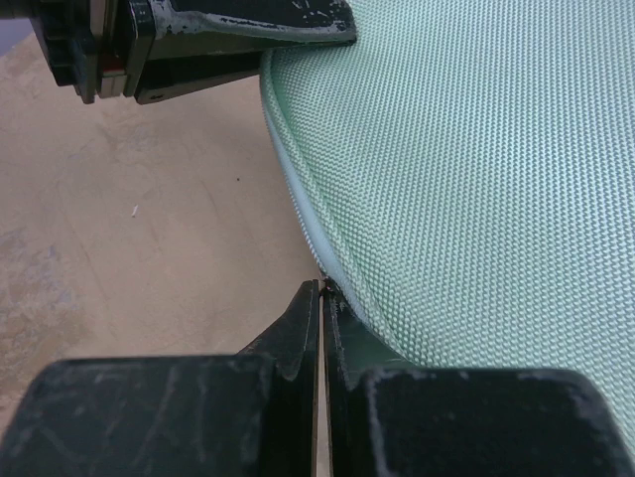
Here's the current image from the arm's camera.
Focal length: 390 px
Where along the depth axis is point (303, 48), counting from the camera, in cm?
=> Its depth is about 15.2 cm.
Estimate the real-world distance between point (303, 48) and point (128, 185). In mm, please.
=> Around 182 mm, point to point.
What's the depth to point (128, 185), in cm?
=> Around 27.3 cm.
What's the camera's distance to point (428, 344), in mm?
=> Approximately 105 mm.
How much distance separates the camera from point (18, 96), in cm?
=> 35.2 cm.
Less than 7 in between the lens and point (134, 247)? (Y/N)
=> N
